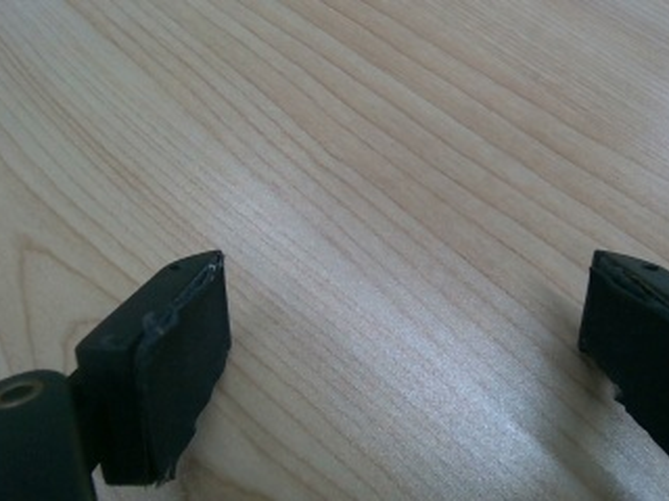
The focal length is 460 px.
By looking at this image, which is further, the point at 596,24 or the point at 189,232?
the point at 596,24

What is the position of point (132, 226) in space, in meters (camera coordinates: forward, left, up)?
(0.122, 0.052, 0.006)

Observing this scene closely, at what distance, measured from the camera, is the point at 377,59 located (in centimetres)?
14.8

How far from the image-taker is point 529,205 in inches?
4.60

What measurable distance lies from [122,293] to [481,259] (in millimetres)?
88

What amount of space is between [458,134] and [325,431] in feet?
0.290

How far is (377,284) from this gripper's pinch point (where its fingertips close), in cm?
0.7

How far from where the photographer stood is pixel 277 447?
0.094m

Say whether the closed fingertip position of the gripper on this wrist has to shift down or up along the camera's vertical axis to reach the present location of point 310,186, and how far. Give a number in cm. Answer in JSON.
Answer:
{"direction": "up", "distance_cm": 2.4}

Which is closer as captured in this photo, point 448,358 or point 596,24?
point 448,358

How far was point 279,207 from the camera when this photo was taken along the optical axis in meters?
0.122

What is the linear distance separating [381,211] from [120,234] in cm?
6.8

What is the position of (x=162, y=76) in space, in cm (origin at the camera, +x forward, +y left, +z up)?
(15.0, 5.5, 5.6)

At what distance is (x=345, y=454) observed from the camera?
0.302 ft

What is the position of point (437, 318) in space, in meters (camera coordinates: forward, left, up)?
(0.104, -0.024, -0.016)

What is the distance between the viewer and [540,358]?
98mm

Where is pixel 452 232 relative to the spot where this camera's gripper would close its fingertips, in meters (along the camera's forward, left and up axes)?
(0.003, -0.014, 0.011)

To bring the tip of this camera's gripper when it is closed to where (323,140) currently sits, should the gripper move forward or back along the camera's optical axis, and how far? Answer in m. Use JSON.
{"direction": "forward", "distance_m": 0.021}

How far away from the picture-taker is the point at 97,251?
119 millimetres

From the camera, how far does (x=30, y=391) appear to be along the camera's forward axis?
0.063 m

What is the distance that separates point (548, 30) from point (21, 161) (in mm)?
171

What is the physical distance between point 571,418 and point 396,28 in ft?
0.432

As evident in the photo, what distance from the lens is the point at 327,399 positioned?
0.097 m

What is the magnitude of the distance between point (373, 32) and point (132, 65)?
0.263 ft

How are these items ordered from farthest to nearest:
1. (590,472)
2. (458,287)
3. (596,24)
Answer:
(596,24) → (458,287) → (590,472)

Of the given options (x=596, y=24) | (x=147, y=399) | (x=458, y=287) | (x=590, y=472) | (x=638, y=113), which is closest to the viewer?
(x=147, y=399)

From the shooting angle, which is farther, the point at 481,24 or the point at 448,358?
the point at 481,24
